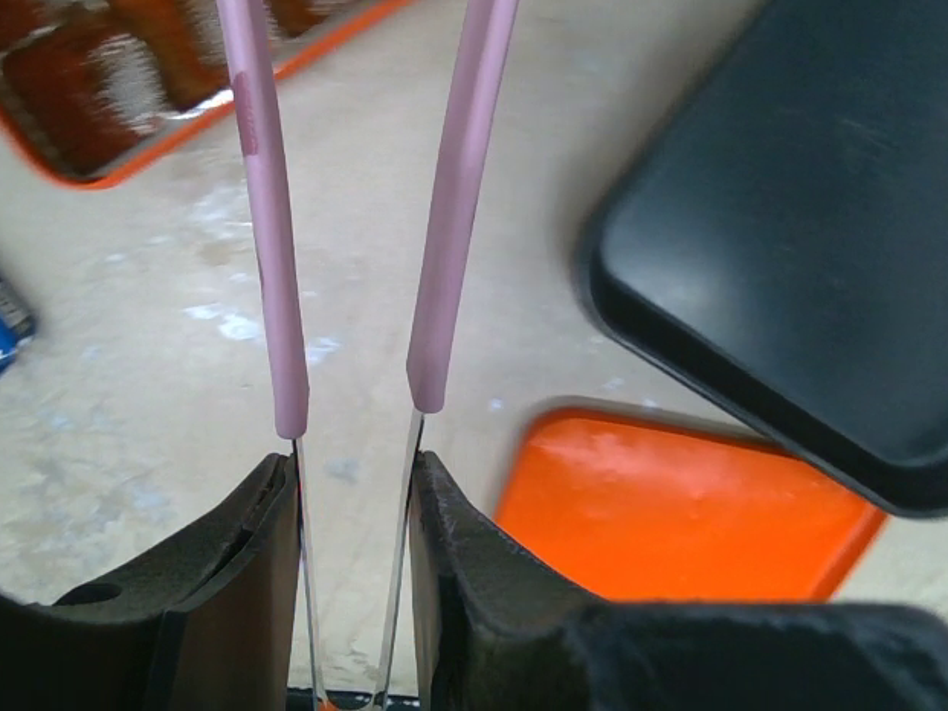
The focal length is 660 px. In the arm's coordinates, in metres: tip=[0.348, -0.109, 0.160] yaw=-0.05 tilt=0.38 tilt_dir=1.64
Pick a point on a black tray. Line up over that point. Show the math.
Black tray: pixel (806, 244)
Where the gripper would land: (388, 262)
Offset right in the picture ≈ 0.172 m
Offset up in the picture ≈ 0.012 m
Picture right, in the arm's axes = (cos(yaw), sin(yaw)) = (cos(-0.05), sin(-0.05)) = (0.999, -0.050)
Picture up, in the arm's axes = (-sin(yaw), cos(yaw)) = (0.050, 0.999)
Move = offset right * picture right + offset up * picture up = 0.172 * (0.999, -0.050) + 0.012 * (0.050, 0.999) = (0.172, 0.003) m
Target = tip + move = (0.348, -0.109) + (0.172, 0.003) = (0.520, -0.106) m
Length of the move = sqrt(0.172^2 + 0.003^2) = 0.172 m
Already lined up (within 0.02 m)? 0.172 >= 0.02, so no
